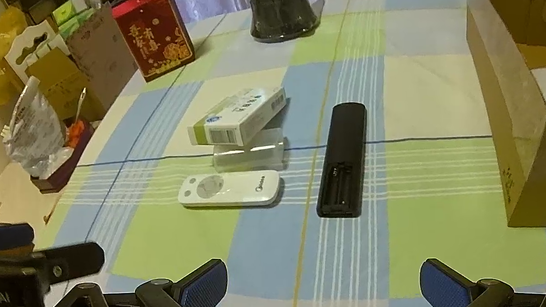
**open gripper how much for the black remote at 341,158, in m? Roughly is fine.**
0.04 meters

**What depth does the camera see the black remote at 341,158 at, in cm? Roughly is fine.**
33 centimeters

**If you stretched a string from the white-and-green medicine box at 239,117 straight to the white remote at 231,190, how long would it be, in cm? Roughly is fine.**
7 centimeters

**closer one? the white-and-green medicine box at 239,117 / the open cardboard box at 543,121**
the open cardboard box

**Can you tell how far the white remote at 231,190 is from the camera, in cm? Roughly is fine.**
33 centimeters

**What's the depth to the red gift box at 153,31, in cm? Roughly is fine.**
49 centimeters

